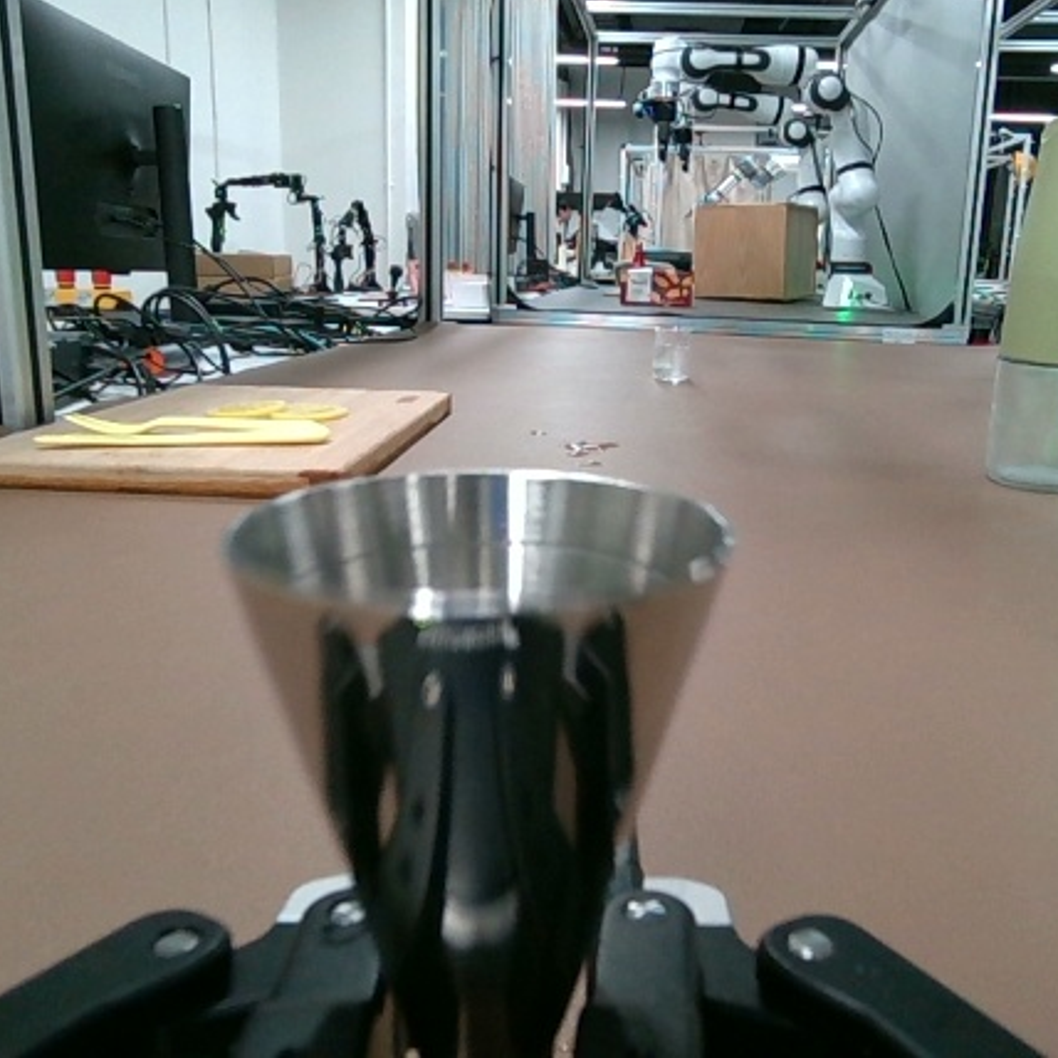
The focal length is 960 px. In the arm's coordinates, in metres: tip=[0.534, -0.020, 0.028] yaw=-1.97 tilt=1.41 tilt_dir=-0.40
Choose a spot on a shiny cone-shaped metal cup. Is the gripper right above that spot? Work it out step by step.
Shiny cone-shaped metal cup: pixel (480, 614)
Spot straight below the gripper: (525, 1046)
Gap right in the image ≈ 0.002 m
Gap up in the image ≈ -0.076 m (as if seen from straight overhead; perspective puts the point's pixel above the landing spot)
Image right, in the arm's axes = (cos(yaw), sin(yaw)) = (cos(-1.97), sin(-1.97)) = (-0.389, -0.921)
Image up, in the arm's axes = (-sin(yaw), cos(yaw)) = (0.921, -0.389)
Move = gap right · image right + gap up · image up = 0.002 · (-0.389, -0.921) + (-0.076) · (0.921, -0.389) = (-0.071, 0.028) m
Goal = tip + move = (0.534, -0.020) + (-0.071, 0.028) = (0.463, 0.008) m
Distance to move = √((-0.071)² + 0.028²) = 0.076 m
Lined up (within 0.02 m)? 0.076 ≥ 0.02, so no
